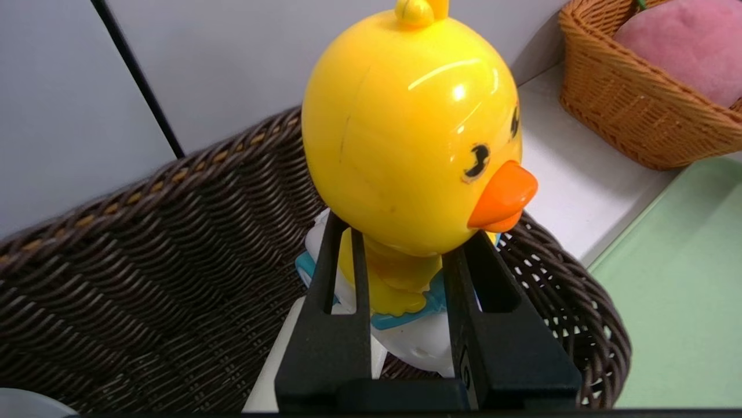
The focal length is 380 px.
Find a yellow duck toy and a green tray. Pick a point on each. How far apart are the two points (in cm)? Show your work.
Yellow duck toy: at (410, 112), depth: about 9.0 cm
Green tray: at (668, 269), depth: about 28.9 cm
Offset in the image plane: about 23.4 cm
Depth offset = 28.9 - 9.0 = 19.9 cm
Total distance = sqrt(offset in the image plane^2 + depth offset^2) = sqrt(23.4^2 + 19.9^2) = 30.7 cm
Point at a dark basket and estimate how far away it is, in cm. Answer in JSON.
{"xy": [151, 283], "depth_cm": 19.7}
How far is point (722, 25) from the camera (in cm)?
30.4
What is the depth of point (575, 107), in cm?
37.1
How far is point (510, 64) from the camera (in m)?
0.361
